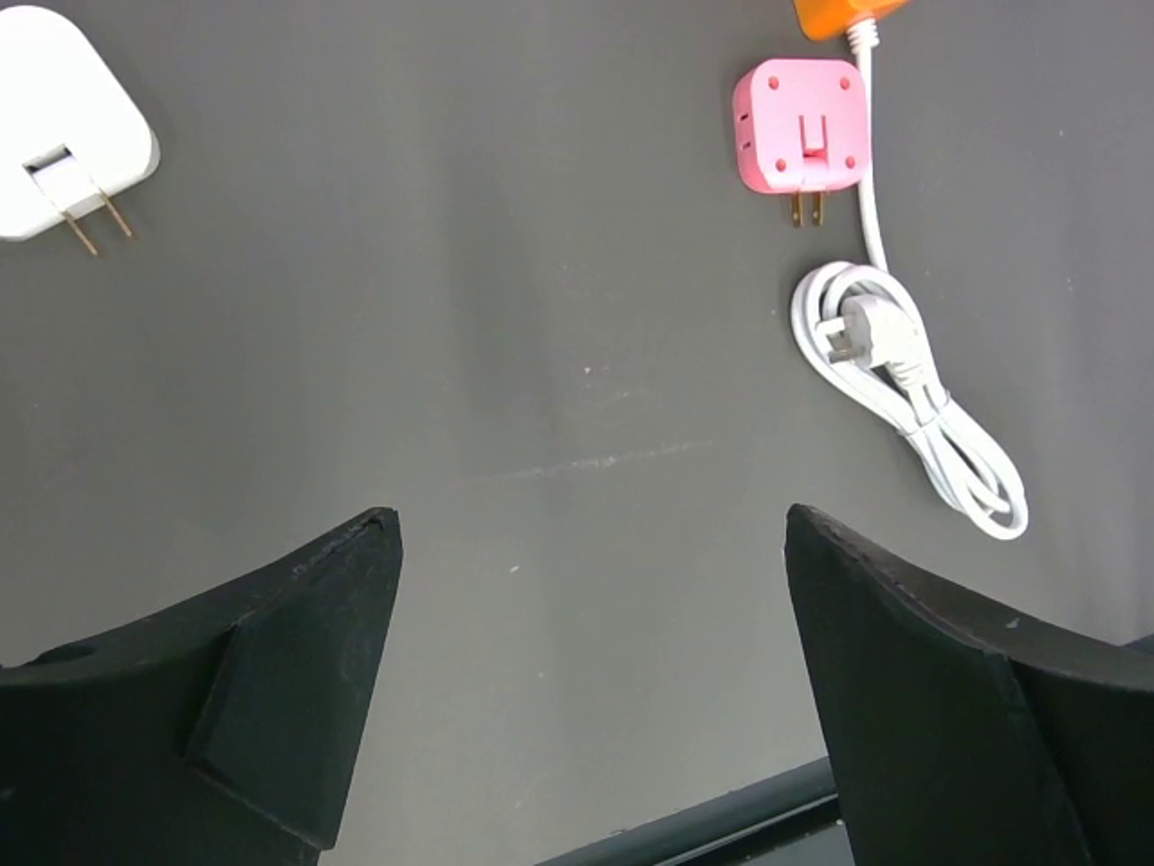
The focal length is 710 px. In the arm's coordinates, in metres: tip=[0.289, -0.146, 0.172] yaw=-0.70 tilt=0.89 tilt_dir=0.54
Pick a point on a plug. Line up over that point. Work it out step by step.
Plug: at (826, 26)
Spot straight below the gripper: (458, 465)
Offset right in the image ≈ 0.171 m
Offset up in the image ≈ 0.202 m
Image right, in the arm's axes = (cos(yaw), sin(yaw)) = (cos(-0.70), sin(-0.70)) = (0.765, -0.644)
Image up, in the arm's axes = (-sin(yaw), cos(yaw)) = (0.644, 0.765)
Move = offset right * image right + offset up * image up = 0.171 * (0.765, -0.644) + 0.202 * (0.644, 0.765) = (0.261, 0.044) m
Goal = tip + move = (0.289, -0.146) + (0.261, 0.044) = (0.550, -0.102) m
Distance to move = sqrt(0.261^2 + 0.044^2) = 0.265 m
Lined up before moving (within 0.02 m)? 0.265 >= 0.02, so no
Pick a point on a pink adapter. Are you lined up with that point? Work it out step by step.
Pink adapter: at (799, 109)
Spot straight below the gripper: (458, 465)
Offset right in the image ≈ 0.153 m
Offset up in the image ≈ 0.159 m
Image right, in the arm's axes = (cos(yaw), sin(yaw)) = (cos(-0.70), sin(-0.70)) = (0.765, -0.644)
Image up, in the arm's axes = (-sin(yaw), cos(yaw)) = (0.644, 0.765)
Move = offset right * image right + offset up * image up = 0.153 * (0.765, -0.644) + 0.159 * (0.644, 0.765) = (0.219, 0.023) m
Goal = tip + move = (0.289, -0.146) + (0.219, 0.023) = (0.508, -0.123) m
Distance to move = sqrt(0.219^2 + 0.023^2) = 0.220 m
Lined up (within 0.02 m)? 0.220 >= 0.02, so no
